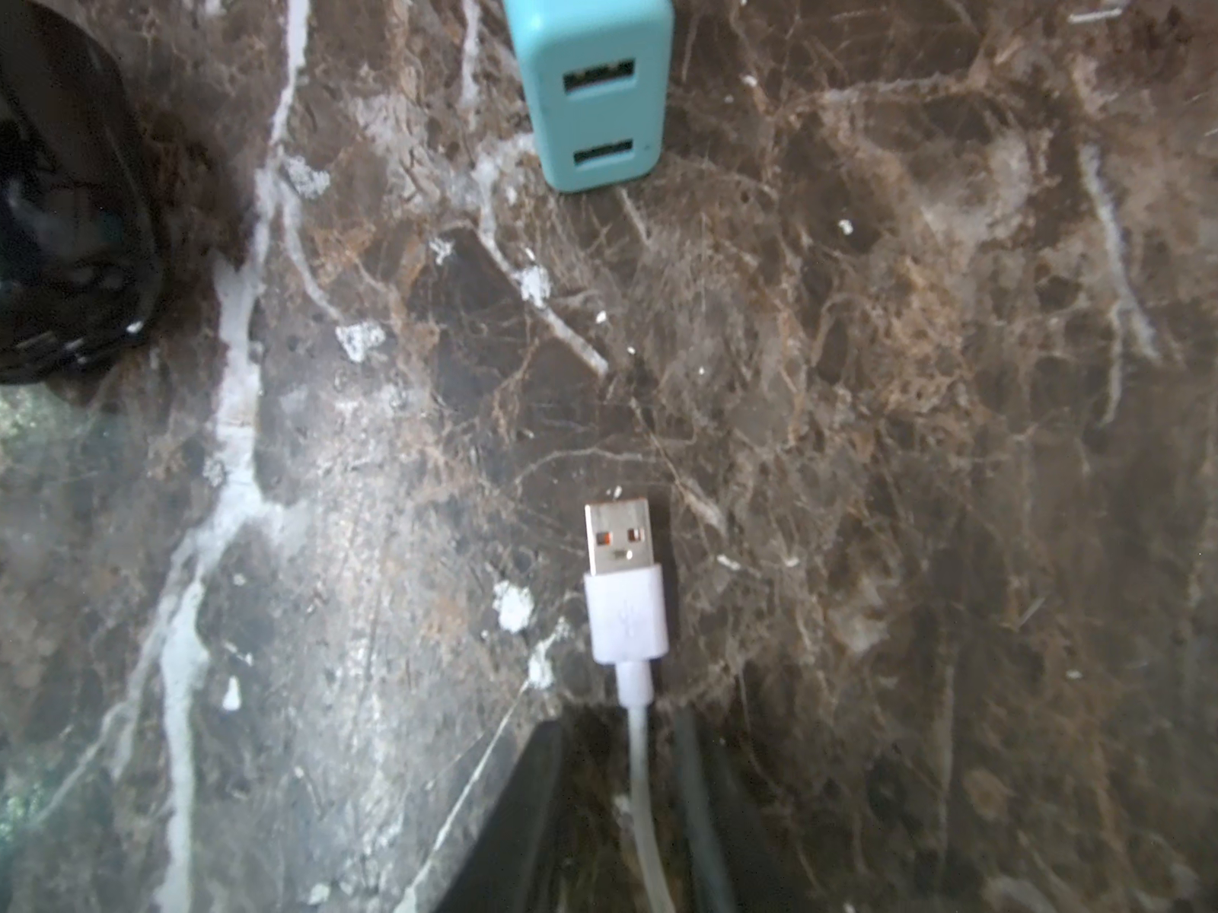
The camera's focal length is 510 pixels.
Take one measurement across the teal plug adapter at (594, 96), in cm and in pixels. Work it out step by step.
True size ≈ 2.6 cm
Endpoints: (525, 96), (665, 96)
Size in the image = 665 - 525 = 140 px
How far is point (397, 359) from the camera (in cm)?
11.1
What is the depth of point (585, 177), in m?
0.111
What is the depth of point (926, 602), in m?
0.102
